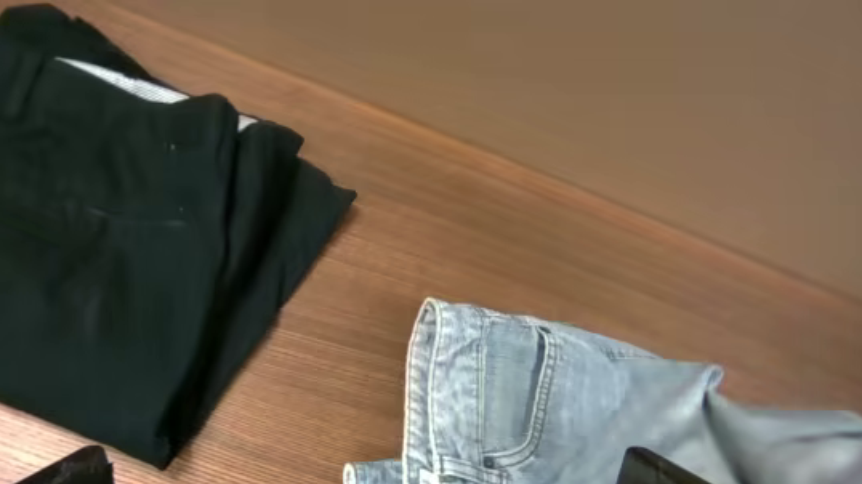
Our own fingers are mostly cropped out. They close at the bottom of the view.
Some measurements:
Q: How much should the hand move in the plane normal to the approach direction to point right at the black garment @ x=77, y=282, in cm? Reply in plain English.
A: The in-plane displacement from the gripper axis to the black garment @ x=77, y=282 amounts to 17.4 cm left and 6.0 cm down.
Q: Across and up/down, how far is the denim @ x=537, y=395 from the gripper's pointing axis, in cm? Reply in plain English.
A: The in-plane displacement from the gripper axis to the denim @ x=537, y=395 amounts to 11.8 cm right and 15.5 cm down.
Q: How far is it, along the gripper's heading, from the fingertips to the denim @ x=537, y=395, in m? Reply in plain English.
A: Counting only the direction the gripper points, the denim @ x=537, y=395 is ahead of the jaw tips by 0.225 m.
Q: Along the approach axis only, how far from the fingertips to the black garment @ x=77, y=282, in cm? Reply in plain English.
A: The fingertips would draw even with the black garment @ x=77, y=282 after a forward move of 20.7 cm.
